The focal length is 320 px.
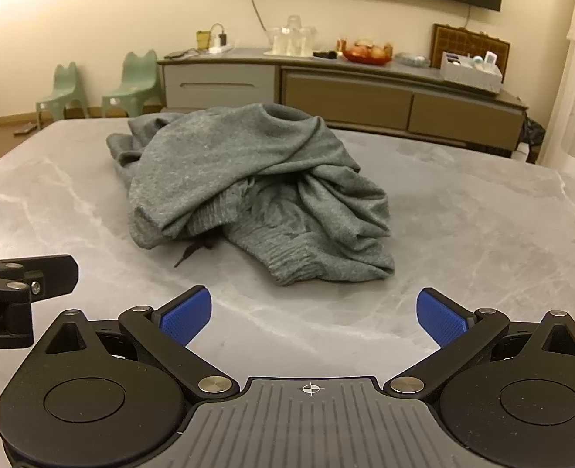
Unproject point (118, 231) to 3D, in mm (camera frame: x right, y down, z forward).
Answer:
(-188, -2, 329)

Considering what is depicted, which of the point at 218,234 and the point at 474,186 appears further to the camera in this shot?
the point at 474,186

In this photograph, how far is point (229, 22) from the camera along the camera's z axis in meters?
1.502

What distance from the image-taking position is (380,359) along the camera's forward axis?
222 millimetres

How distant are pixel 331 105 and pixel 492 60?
2.638 feet

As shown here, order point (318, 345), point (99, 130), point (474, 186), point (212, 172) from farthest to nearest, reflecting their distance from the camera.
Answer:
point (99, 130)
point (474, 186)
point (212, 172)
point (318, 345)

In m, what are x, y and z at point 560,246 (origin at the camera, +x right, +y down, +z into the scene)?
(0.343, 0.018, 0.308)

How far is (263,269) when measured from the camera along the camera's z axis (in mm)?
296

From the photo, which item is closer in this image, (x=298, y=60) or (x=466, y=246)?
(x=466, y=246)

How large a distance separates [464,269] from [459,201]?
0.123 metres

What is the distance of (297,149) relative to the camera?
0.328 meters

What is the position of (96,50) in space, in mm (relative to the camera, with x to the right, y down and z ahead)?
(-1337, -1223, 1697)

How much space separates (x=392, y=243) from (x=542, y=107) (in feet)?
6.175

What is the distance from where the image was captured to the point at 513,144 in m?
1.260

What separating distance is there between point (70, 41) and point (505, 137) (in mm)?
2803

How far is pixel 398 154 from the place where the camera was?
0.468 metres

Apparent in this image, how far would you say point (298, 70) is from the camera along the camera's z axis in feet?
4.322

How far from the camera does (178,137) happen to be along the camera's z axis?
0.317 metres

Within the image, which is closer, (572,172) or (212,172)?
(212,172)

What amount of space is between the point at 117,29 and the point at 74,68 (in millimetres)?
501

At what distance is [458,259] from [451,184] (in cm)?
15.0

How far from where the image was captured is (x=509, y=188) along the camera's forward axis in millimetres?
406

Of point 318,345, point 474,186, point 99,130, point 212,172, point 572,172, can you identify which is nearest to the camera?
point 318,345
